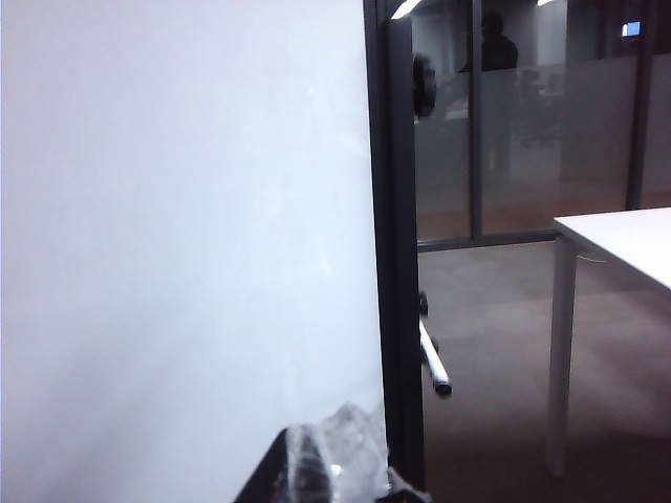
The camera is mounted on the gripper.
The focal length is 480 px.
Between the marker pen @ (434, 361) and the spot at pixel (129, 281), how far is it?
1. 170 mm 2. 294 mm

2. 294 mm

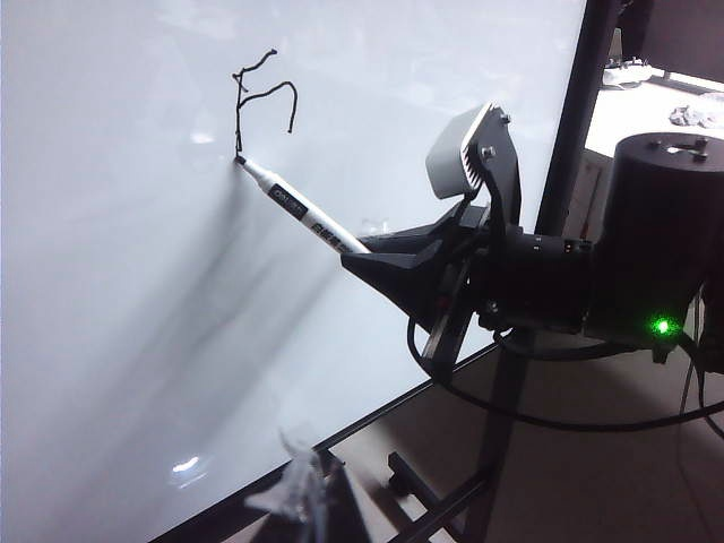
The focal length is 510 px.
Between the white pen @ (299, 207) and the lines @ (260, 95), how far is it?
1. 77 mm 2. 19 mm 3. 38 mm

1. 77 mm

